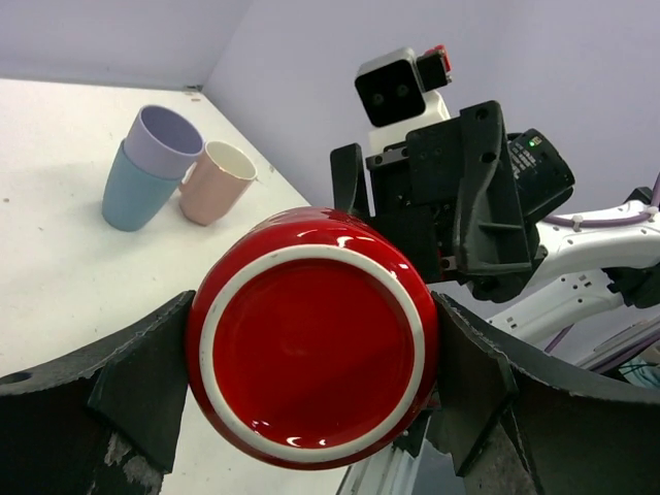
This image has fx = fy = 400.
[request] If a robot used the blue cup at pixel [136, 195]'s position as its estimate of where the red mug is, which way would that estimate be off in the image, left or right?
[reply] left
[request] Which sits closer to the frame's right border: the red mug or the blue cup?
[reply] the red mug
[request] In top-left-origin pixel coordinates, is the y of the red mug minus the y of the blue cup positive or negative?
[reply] positive
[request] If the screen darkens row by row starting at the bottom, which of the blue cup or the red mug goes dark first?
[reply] the red mug
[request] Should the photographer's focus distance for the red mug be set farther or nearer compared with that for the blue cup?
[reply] nearer
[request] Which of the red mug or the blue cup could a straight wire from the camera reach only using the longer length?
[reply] the blue cup
